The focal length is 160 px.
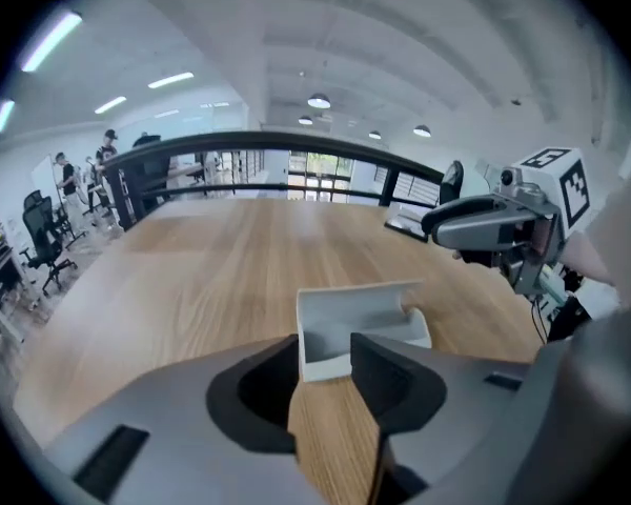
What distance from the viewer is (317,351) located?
162 millimetres

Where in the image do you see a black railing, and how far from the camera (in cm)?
(300,143), 62.1 cm

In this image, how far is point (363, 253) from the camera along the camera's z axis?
0.357 metres

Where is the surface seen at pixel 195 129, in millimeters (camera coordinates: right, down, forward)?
(-3414, -3464, 3233)

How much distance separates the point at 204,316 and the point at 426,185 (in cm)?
628.3

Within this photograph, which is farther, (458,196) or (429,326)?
(458,196)

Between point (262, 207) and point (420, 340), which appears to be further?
point (262, 207)

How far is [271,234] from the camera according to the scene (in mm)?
382

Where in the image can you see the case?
(357,328)

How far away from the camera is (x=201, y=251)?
0.965 feet

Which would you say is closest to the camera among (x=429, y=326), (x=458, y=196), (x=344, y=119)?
(x=429, y=326)

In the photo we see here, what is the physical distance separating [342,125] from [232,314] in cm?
703.1

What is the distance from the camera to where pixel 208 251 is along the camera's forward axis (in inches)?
11.71

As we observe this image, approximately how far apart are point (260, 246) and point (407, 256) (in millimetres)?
355

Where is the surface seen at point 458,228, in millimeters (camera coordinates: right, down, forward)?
(123, -21, 108)

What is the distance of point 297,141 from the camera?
61.5cm

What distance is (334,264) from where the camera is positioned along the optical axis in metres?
0.309

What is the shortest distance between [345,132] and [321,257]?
6.967 metres

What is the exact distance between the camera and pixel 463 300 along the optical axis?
0.812 feet
